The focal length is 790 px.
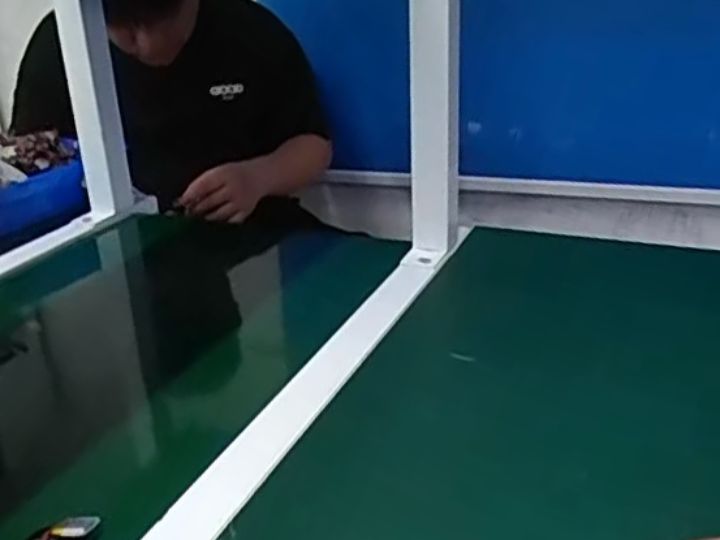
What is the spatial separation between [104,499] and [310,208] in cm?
55.1

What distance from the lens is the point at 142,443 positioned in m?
1.014

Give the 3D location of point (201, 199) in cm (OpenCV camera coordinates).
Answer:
(-22.1, -9.8, 108.9)

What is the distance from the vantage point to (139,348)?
1.000m

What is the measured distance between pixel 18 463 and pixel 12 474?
0.026 m

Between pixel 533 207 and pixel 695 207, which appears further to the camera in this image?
pixel 533 207

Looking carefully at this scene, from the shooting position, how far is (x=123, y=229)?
3.077 ft

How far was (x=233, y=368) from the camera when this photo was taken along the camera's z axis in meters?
1.178

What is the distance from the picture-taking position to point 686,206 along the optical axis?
1.022 m

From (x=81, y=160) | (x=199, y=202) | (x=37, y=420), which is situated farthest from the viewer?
(x=37, y=420)

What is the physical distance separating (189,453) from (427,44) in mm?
632

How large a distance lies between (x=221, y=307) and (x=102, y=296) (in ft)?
0.801

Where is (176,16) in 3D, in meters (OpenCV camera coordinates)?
(-0.249, -0.345, 1.061)

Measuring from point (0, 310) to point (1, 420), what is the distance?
3.115 ft

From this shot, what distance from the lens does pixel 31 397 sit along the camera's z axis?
1754mm

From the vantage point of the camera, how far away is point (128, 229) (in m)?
0.945

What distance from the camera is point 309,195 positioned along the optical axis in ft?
4.222

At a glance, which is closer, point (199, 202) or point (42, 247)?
point (42, 247)

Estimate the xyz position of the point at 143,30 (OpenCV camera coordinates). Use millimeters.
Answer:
(-293, -325, 1059)

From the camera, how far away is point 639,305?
2.033 ft

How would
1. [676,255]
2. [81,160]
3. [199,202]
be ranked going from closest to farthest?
[676,255]
[81,160]
[199,202]
